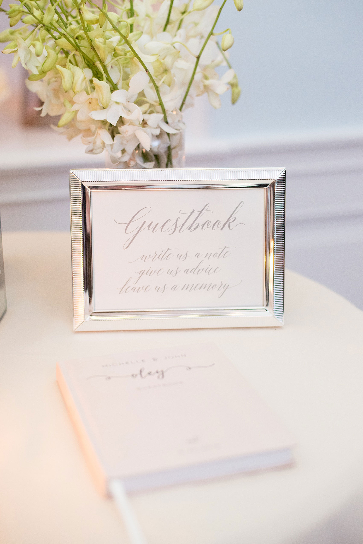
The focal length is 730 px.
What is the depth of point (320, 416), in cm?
63.1
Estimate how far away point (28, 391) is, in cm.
66.6
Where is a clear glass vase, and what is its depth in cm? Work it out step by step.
Position in the image: (155, 154)
Endpoints: (105, 165), (184, 147)
Size in pixels = √((184 − 105)² + (165 − 147)²) = 81 px
Real size ≈ 9.2 cm
Distance = focal length × real size ÷ size in pixels = 730 × 9.2 ÷ 81 = 82.9 cm
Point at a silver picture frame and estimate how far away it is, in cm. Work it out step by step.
Position in the image: (177, 184)
Endpoints: (71, 247), (283, 246)
Size in pixels = √((283 − 71)² + (247 − 246)²) = 212 px
Real size ≈ 22.1 cm
Distance = focal length × real size ÷ size in pixels = 730 × 22.1 ÷ 212 = 76.1 cm
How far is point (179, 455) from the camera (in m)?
0.560
